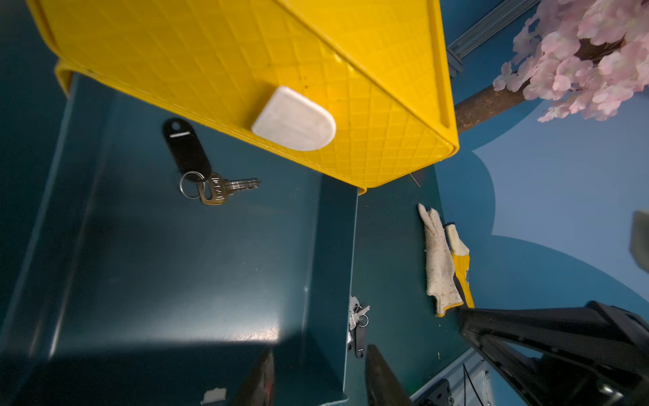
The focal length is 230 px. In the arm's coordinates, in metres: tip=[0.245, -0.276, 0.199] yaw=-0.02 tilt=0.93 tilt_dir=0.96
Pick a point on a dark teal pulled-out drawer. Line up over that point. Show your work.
Dark teal pulled-out drawer: at (163, 285)
Spot straight below the gripper: (235, 313)
Gap right in the image ≈ -0.052 m
Gap up in the image ≈ 0.022 m
Image right, in the arm's axes = (cos(yaw), sin(yaw)) = (cos(-0.02), sin(-0.02)) = (1.000, -0.020)
Image up, in the arm's axes = (-sin(yaw), cos(yaw)) = (0.020, 1.000)
Move = gap right · image right + gap up · image up = -0.052 · (1.000, -0.020) + 0.022 · (0.020, 1.000) = (-0.052, 0.023) m
Goal = tip + move = (0.245, -0.276) + (-0.052, 0.023) = (0.193, -0.253) m
Length of the move = √((-0.052)² + 0.023²) = 0.057 m
Already lined up (within 0.02 m)? 0.057 ≥ 0.02, so no
